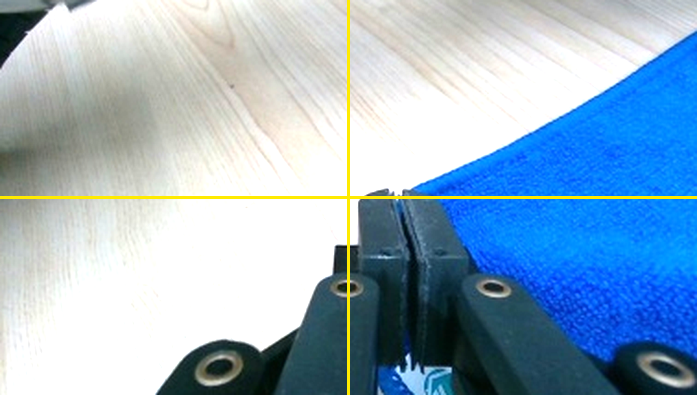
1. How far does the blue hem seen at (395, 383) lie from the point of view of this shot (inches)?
approx. 3.4 inches
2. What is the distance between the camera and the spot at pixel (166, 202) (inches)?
approx. 6.0 inches
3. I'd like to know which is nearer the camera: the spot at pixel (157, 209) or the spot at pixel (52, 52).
the spot at pixel (157, 209)
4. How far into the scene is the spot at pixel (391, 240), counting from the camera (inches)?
approx. 3.2 inches
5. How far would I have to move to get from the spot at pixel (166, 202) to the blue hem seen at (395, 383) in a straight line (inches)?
approx. 4.3 inches
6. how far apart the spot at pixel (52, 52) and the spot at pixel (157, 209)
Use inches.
approx. 5.4 inches
